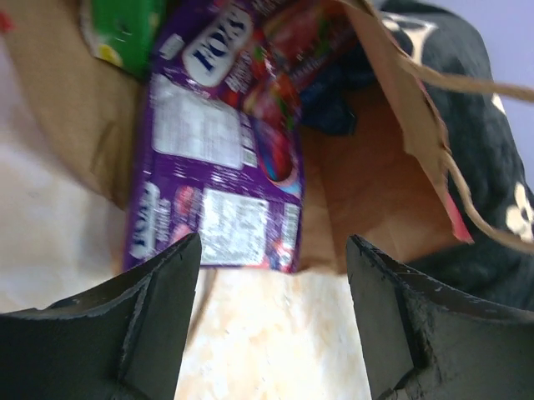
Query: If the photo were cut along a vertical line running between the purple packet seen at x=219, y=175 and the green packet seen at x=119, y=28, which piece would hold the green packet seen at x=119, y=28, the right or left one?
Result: left
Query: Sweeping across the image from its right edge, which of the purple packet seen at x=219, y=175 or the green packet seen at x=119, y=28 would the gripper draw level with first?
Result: the purple packet
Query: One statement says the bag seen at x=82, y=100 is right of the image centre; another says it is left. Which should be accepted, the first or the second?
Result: the second
